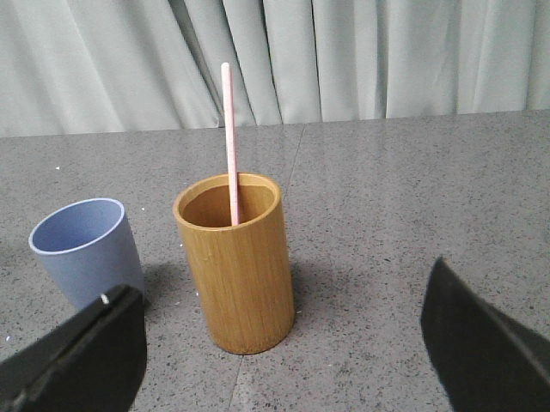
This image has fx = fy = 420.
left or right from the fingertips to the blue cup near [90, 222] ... left
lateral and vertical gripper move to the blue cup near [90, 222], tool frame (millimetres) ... left by 175 and down by 92
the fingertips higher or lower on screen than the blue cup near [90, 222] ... lower
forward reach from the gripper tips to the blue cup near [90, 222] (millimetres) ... 265
